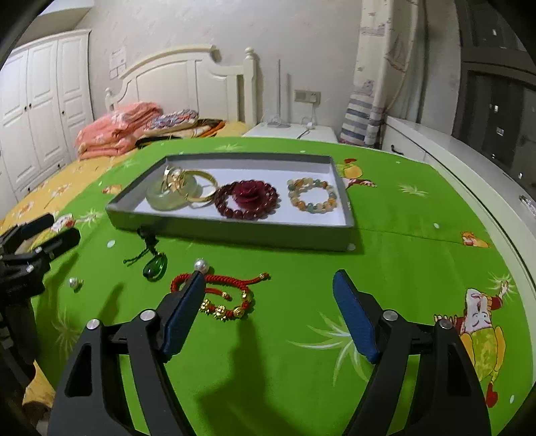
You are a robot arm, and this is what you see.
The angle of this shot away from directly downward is 52 deg.
